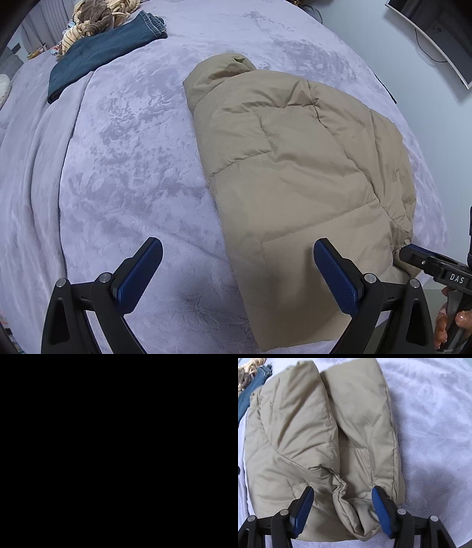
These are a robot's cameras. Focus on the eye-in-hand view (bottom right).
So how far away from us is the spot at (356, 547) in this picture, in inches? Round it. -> In camera coordinates, the spot at (356, 547) has a depth of 7 inches.
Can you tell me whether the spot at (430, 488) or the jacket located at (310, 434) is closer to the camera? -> Of the spot at (430, 488) and the jacket located at (310, 434), the lower depth value goes to the jacket located at (310, 434).
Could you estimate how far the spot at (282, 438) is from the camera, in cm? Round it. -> The distance between the lens and the spot at (282, 438) is 14 centimetres.
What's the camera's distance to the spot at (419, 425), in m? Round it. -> Along the camera's viewing axis, the spot at (419, 425) is 0.18 metres out.
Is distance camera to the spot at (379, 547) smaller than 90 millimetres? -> No
